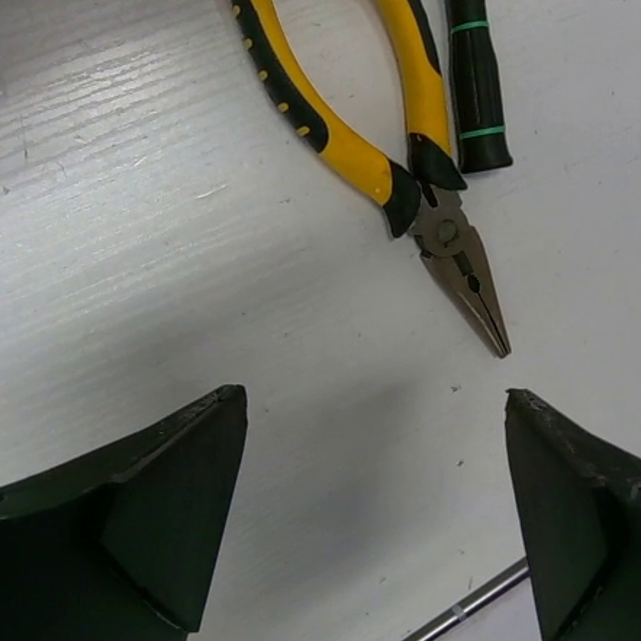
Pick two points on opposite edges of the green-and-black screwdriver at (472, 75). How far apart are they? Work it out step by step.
Real span ≈ 1.6 cm
Endpoints: (450, 79), (497, 71)
Apparent span = √((497 - 450)² + (79 - 71)²) = 48 px
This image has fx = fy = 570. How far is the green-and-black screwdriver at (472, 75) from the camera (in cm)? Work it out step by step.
Depth = focal length × real span / apparent span = 570 × 1.6 / 48 = 19.0 cm
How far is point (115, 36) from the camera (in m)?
0.162
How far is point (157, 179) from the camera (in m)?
0.175
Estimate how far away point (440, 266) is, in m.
0.210
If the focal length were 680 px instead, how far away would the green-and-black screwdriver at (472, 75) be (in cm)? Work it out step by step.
Depth = focal length × real span / apparent span = 680 × 1.6 / 48 = 22.7 cm
